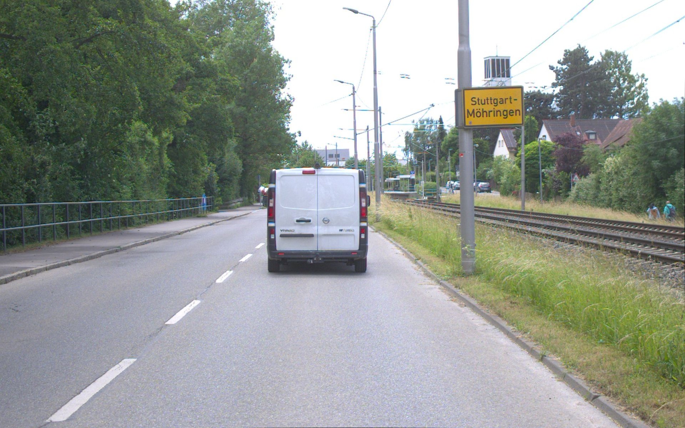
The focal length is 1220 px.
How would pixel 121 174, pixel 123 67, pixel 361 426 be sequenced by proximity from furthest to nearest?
pixel 121 174
pixel 123 67
pixel 361 426

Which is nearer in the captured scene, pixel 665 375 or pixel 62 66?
pixel 665 375

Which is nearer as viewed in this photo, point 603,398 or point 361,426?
point 361,426

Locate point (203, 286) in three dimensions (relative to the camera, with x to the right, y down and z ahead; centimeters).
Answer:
(-215, 120, 1927)

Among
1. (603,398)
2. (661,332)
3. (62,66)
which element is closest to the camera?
(603,398)

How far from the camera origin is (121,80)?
3584 cm

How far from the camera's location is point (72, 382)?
9878 mm

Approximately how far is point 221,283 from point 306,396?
11026mm

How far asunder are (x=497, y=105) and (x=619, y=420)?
39.7ft

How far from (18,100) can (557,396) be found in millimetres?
36182

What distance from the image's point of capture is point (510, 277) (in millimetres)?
17305

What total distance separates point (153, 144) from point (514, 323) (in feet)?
137

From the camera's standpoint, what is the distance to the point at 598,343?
1106 cm

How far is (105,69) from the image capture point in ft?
125

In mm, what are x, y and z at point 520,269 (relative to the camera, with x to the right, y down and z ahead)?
(2428, 802, 16431)

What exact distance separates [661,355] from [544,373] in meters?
1.15

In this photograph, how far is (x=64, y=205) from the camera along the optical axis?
3748 cm

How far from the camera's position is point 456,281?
1974cm

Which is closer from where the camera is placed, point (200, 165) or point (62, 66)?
point (62, 66)

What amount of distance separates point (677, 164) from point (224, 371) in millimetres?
65369

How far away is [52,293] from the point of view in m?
18.8

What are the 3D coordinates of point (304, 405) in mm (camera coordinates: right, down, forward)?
(-257, 1393, 8736)

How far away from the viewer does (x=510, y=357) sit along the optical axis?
11.1m
